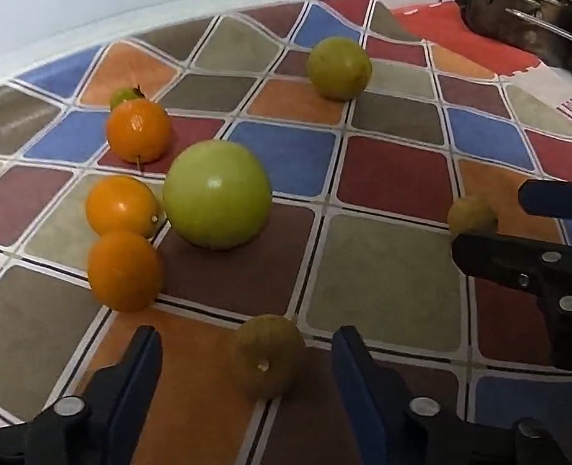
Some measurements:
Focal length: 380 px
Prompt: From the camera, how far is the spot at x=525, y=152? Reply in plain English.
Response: Looking through the camera, the spot at x=525, y=152 is about 10 inches away.

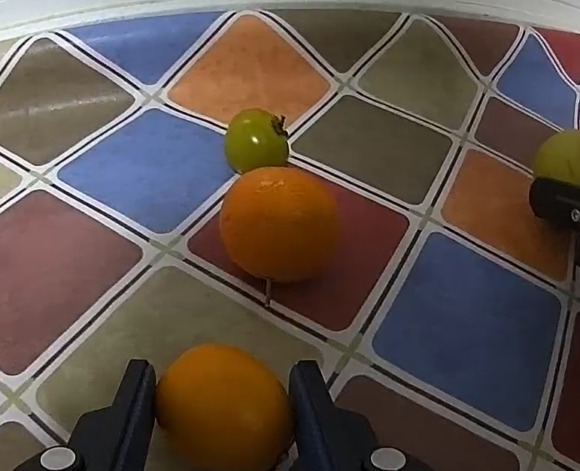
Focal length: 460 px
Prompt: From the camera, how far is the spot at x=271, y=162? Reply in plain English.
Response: Looking through the camera, the spot at x=271, y=162 is about 7 inches away.

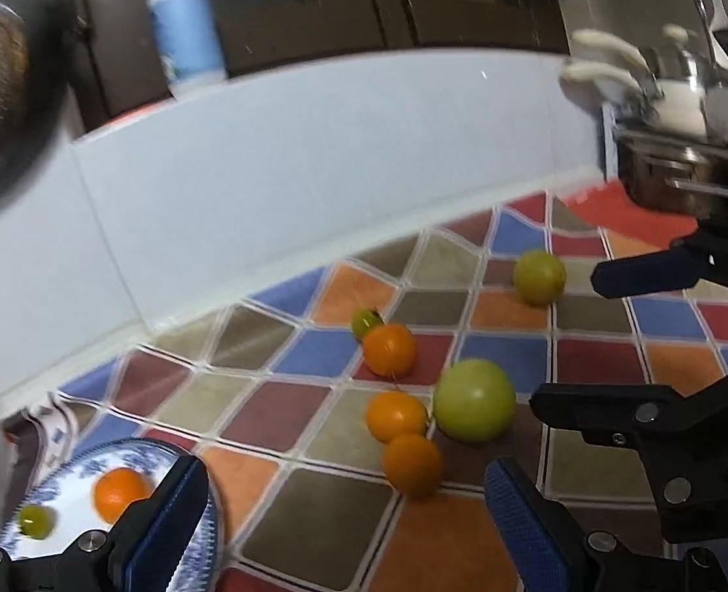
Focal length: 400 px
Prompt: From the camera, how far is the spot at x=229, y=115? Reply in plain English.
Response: Looking through the camera, the spot at x=229, y=115 is about 13 inches away.

